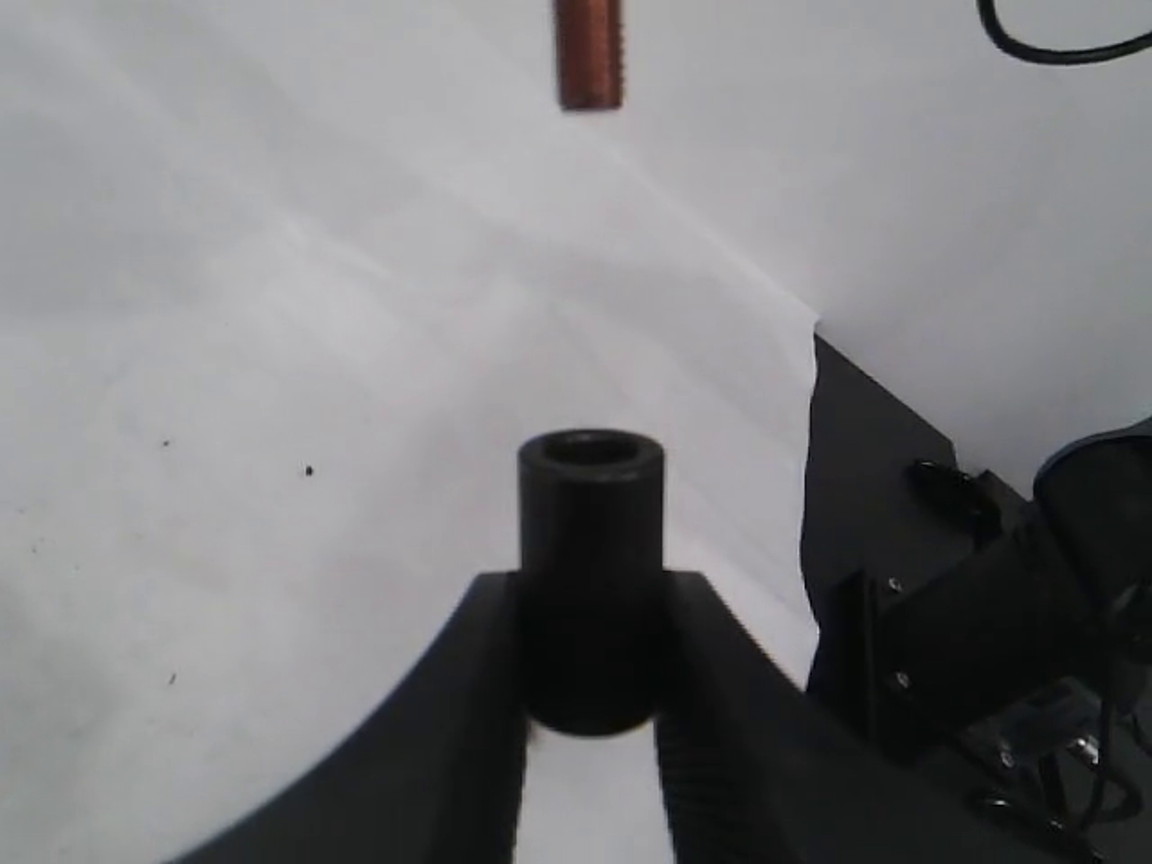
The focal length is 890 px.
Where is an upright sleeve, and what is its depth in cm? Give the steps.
Location: (593, 593)
Edges: (594, 431), (594, 737)
Size in pixels = 737 - 431 = 306 px
Actual size ≈ 3.8 cm
Depth = focal length · actual size / size in pixels = 890 · 3.8 / 306 = 11.1 cm
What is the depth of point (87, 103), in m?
0.381
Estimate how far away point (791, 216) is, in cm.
68.3
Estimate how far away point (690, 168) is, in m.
0.690
